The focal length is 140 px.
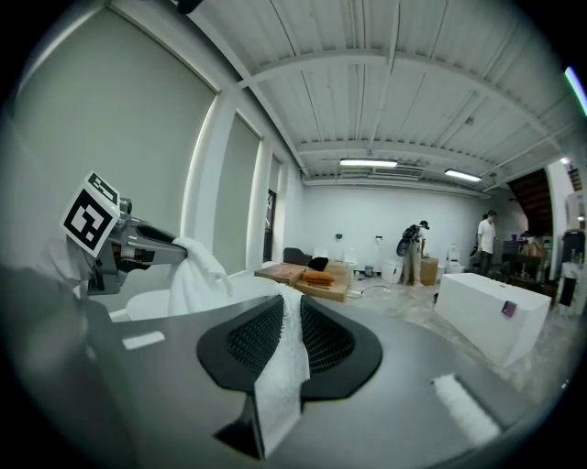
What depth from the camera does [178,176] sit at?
35.93 inches

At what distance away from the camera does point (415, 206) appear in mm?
3197

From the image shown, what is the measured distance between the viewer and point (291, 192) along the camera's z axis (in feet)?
10.144

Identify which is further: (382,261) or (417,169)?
(382,261)

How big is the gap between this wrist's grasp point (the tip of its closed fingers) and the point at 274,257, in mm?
2736

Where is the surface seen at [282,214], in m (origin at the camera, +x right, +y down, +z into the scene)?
(-0.256, -0.299, 2.790)

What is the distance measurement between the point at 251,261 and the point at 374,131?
2.698 metres

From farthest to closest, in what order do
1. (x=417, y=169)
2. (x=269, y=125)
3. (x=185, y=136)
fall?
(x=417, y=169), (x=269, y=125), (x=185, y=136)

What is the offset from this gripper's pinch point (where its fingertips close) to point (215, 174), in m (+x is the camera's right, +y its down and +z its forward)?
(-0.720, -0.563, 1.026)

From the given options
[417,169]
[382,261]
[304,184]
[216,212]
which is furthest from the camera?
[304,184]

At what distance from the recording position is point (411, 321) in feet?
4.240

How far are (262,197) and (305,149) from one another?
1469 millimetres

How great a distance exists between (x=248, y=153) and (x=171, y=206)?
1.315 m

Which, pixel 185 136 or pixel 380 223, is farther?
pixel 380 223

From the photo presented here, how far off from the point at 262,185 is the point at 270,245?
1.291m

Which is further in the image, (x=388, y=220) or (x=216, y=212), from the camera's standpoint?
(x=388, y=220)

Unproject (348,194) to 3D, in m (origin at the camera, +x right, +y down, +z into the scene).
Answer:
(1.568, -1.024, 3.851)

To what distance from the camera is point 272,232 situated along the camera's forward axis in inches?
110.81

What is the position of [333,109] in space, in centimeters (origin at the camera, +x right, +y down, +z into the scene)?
(58.1, -180.3, 164.9)

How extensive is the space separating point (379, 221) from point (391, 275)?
4.958 feet

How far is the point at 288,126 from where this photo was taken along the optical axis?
82.87 inches

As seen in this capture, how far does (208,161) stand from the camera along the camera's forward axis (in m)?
1.032

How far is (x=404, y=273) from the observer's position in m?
2.719

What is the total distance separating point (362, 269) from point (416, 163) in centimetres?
310.0

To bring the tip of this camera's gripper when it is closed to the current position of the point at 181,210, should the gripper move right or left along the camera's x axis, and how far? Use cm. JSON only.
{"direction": "left", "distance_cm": 96.0}

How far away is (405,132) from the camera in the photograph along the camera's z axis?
67.72 inches

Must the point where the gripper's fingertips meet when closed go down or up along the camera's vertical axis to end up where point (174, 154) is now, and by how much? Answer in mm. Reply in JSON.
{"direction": "up", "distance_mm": 669}
